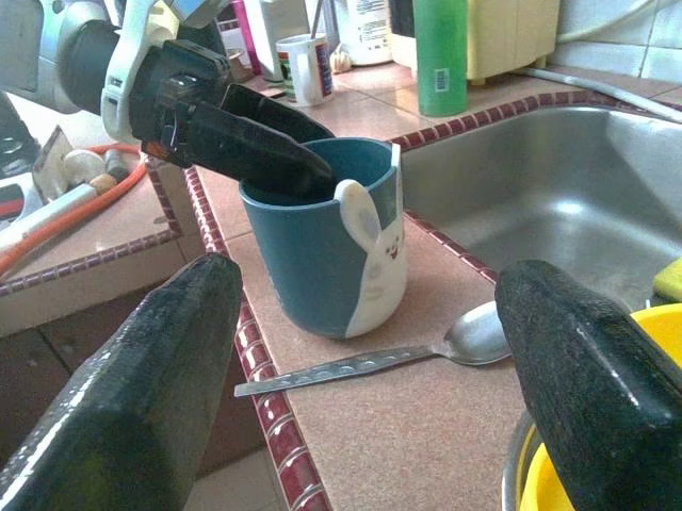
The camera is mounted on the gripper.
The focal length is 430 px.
Q1. Need to know the nearer one: the surface at (500, 284) or the surface at (575, 363).
A) the surface at (500, 284)
B) the surface at (575, 363)
A1. B

Q2. Can you measure the surface at (343, 363) to the surface at (49, 323)?
A) 0.60 metres
B) 0.36 metres
C) 0.22 metres
D) 0.98 metres
A2. A

Q3. What's the camera depth reading for the surface at (343, 363)?
A) 0.23 metres
B) 0.08 metres
C) 0.11 metres
D) 0.16 metres
A3. A

Q4. What's farther from the viewpoint: the surface at (285, 437) or the surface at (49, 323)?
A) the surface at (285, 437)
B) the surface at (49, 323)
A4. B

Q5. Looking at this photo, what's the depth of the surface at (185, 415)?
A) 0.12 metres
B) 0.07 metres
A5. B

Q6. How far does the surface at (129, 34) lie from the point of view of this shot?
A) 0.32 metres
B) 0.20 metres
C) 0.12 metres
D) 0.52 metres
A6. B

Q7. need distance the surface at (285, 437) to the surface at (129, 34)
A) 0.21 metres
B) 0.31 metres
C) 0.46 metres
A7. A

